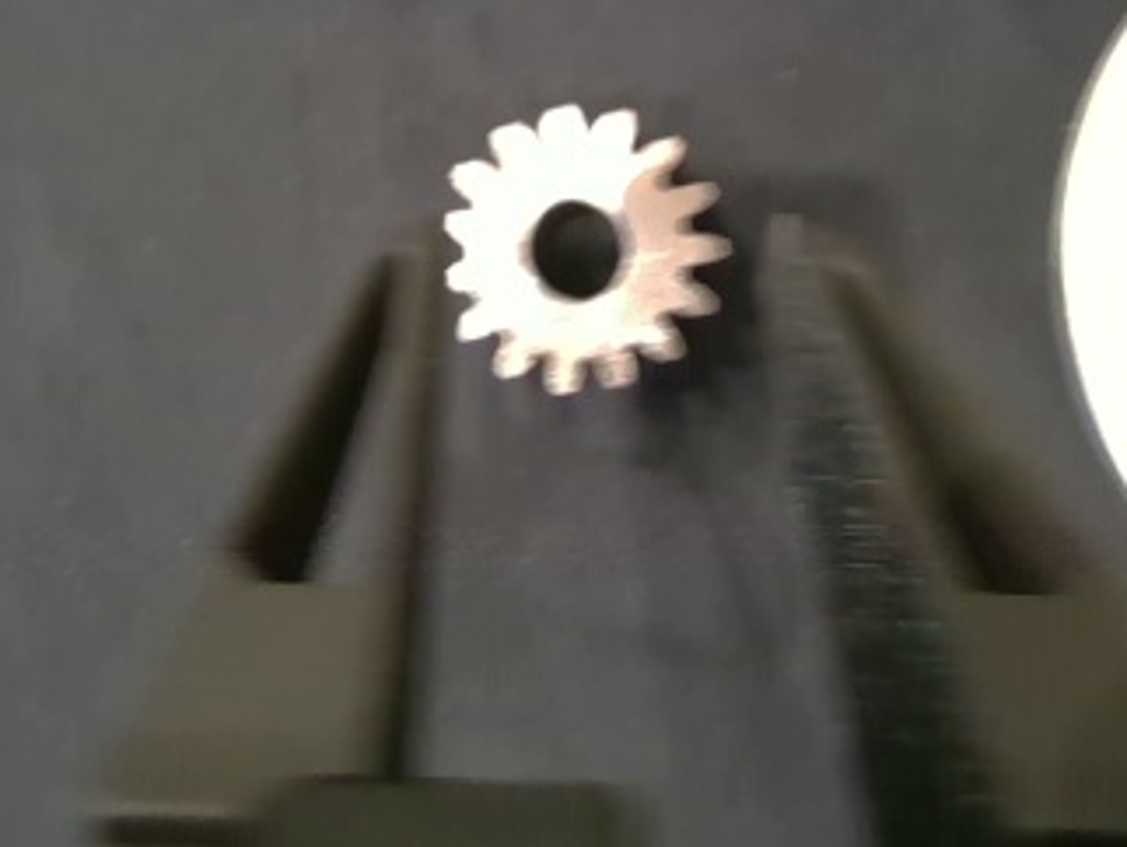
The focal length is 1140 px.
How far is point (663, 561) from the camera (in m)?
0.19
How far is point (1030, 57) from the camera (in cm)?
18.1
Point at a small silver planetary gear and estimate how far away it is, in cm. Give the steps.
Pixel: (575, 302)
Endpoints: (551, 109), (617, 388)
Span in pixels = sqrt((617 - 551)**2 + (388 - 109)**2) = 287 px
Physical span ~ 4.2 cm
Distance = focal length * physical span / span in pixels = 1140 * 4.2 / 287 = 16.7 cm
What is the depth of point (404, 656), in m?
0.08
